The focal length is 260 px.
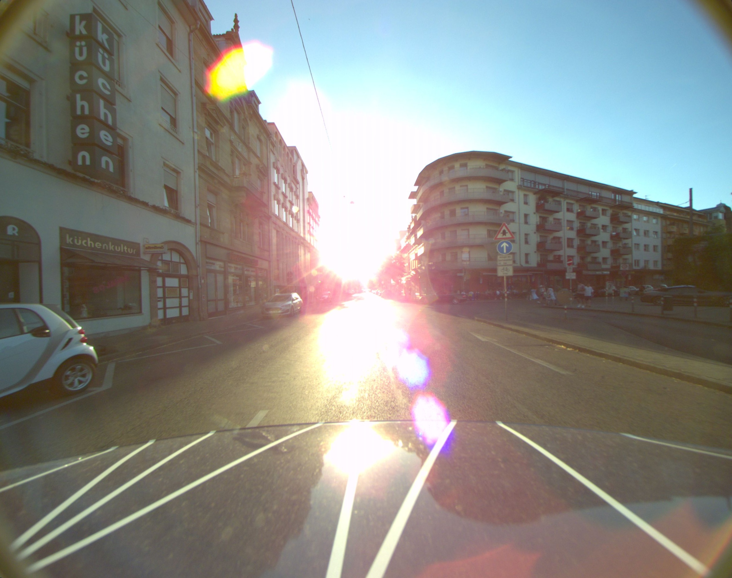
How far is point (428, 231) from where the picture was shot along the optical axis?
117ft

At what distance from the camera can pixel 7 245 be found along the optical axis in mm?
6611

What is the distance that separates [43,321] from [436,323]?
11.9 m

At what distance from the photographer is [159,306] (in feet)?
38.0

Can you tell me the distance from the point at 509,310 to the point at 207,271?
20.1 meters

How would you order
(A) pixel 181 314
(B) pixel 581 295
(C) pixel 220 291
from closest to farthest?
(A) pixel 181 314
(C) pixel 220 291
(B) pixel 581 295

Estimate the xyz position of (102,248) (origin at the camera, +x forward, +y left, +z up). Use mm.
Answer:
(8944, 9228, 1497)

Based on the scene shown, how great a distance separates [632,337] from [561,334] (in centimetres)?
197

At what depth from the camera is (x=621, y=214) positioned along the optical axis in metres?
46.5

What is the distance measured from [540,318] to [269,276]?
69.9 feet

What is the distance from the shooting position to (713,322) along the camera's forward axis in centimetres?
1034

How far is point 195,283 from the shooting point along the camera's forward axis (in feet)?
44.8

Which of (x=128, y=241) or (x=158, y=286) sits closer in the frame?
(x=128, y=241)

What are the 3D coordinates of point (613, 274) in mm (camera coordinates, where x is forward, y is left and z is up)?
(46078, -44047, 3061)

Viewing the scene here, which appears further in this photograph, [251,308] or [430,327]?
[251,308]

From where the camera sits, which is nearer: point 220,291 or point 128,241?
point 128,241

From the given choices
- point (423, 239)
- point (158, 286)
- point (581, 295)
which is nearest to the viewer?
point (158, 286)

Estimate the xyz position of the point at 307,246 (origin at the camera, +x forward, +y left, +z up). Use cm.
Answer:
(3973, 929, 706)

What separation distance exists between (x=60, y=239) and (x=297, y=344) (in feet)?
25.5

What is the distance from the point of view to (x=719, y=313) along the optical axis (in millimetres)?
12935

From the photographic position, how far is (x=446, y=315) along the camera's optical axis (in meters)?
15.3

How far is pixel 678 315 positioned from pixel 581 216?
118 ft

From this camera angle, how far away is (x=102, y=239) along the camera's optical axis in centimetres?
894
